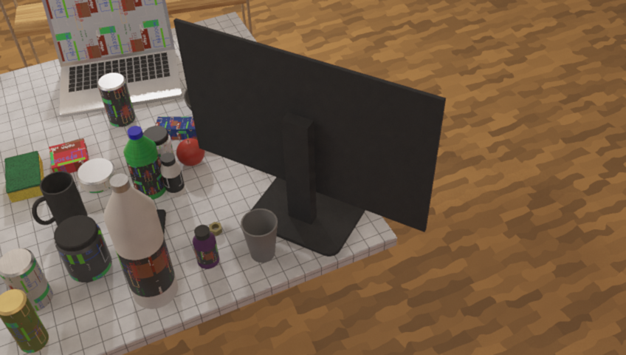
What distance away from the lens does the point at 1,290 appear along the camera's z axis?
4.341ft

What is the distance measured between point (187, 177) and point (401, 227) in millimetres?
1063

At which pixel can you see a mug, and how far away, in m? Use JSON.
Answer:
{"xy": [59, 201], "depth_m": 1.363}

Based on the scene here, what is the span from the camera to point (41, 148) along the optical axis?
1.61 m

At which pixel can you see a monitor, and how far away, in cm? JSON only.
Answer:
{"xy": [313, 134], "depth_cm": 125.1}

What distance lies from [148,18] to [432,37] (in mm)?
1744

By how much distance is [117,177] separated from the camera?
1.10 meters

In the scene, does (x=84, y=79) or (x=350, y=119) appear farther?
(x=84, y=79)

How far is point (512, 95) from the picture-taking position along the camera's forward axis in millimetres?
2883

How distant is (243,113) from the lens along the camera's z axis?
1.31 metres

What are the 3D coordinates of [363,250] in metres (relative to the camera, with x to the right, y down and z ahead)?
(0.104, 0.149, 1.372)

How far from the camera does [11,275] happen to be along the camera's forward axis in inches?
47.21

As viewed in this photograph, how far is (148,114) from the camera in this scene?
168.7cm

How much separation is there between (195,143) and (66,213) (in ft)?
1.04

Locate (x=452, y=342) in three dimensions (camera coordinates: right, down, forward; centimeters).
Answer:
(42.9, 50.9, 206.2)

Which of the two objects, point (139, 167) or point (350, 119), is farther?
point (139, 167)

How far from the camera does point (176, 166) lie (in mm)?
1438

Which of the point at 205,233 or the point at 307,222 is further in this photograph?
the point at 307,222

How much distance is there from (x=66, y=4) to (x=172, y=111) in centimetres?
41.0
